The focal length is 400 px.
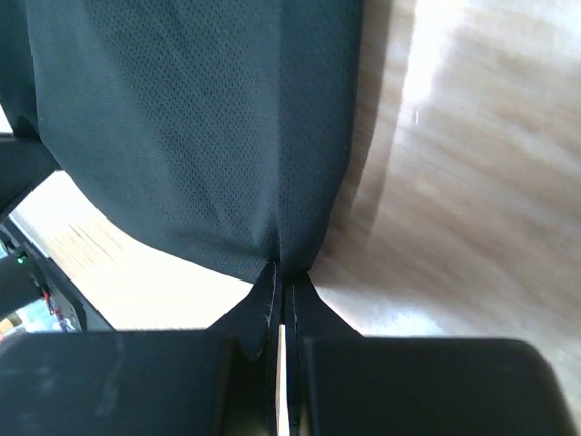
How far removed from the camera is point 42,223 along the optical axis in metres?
0.39

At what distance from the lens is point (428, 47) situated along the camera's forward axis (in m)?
0.09

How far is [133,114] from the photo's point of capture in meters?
0.15

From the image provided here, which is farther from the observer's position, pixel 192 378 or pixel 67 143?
pixel 67 143

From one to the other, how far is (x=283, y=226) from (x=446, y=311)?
5.4 centimetres

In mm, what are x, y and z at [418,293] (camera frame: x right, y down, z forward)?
(38, 22, 116)

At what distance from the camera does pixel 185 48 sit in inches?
4.83

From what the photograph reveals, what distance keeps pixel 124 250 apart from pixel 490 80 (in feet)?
0.80

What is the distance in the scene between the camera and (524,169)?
0.08 m

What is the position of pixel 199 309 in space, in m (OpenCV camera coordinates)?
(-0.052, 0.052, 0.226)

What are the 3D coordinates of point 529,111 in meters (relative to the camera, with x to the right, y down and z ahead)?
(0.048, -0.021, 0.078)

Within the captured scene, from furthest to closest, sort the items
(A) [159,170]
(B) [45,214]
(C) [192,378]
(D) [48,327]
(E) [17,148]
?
1. (D) [48,327]
2. (B) [45,214]
3. (E) [17,148]
4. (A) [159,170]
5. (C) [192,378]

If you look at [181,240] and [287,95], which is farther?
[181,240]

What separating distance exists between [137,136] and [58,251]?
0.969 ft

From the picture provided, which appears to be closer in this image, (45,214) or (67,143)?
(67,143)

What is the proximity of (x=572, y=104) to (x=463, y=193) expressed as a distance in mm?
28

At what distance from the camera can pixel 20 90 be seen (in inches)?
8.21

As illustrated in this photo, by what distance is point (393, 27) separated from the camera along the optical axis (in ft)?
0.29

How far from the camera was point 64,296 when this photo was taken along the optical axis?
0.43 meters

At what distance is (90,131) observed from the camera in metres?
0.18

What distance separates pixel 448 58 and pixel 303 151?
0.04 metres

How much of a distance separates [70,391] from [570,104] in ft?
0.29

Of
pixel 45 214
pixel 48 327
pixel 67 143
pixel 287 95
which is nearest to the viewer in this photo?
pixel 287 95
